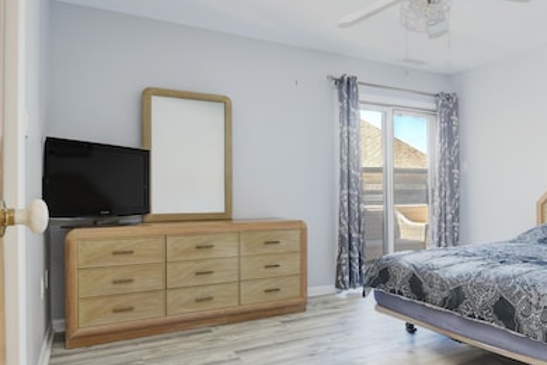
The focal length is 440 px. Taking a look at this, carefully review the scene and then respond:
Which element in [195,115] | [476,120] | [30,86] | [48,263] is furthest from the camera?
[476,120]

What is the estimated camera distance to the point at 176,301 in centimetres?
333

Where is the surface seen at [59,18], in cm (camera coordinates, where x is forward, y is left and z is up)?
(361, 162, 125)

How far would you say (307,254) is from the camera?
14.0ft

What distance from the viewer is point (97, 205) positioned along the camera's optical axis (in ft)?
10.8

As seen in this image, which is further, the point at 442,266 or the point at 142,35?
the point at 142,35

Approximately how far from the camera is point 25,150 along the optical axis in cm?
213

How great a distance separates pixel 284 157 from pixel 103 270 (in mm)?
1975

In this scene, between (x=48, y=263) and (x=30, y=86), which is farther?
(x=48, y=263)

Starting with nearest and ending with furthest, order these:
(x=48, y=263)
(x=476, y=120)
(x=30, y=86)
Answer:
(x=30, y=86) < (x=48, y=263) < (x=476, y=120)

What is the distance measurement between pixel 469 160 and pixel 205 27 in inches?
132

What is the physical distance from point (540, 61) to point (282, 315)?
361 cm

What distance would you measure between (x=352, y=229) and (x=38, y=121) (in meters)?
2.92

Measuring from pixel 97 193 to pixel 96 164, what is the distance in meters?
0.20

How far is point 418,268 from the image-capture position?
9.11 feet

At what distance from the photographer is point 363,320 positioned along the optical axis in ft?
11.5

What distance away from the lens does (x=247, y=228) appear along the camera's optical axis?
3.60 m

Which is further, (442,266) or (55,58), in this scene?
(55,58)

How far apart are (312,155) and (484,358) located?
2526mm

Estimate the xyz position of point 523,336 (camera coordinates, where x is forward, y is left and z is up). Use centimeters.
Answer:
(207, -126, -77)

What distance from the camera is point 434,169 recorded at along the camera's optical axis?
5240 millimetres

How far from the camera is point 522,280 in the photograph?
2190mm

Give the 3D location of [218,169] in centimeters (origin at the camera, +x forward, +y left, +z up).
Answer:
(403, 48, 11)
